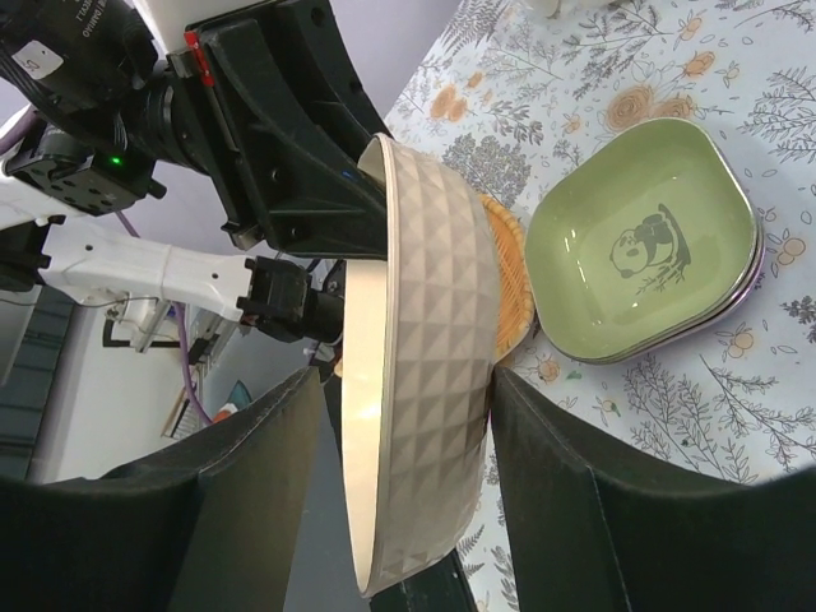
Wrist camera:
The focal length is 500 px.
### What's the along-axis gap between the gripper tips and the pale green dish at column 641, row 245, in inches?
6.9 inches

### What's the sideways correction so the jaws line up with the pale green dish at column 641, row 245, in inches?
Right: 6.3 inches

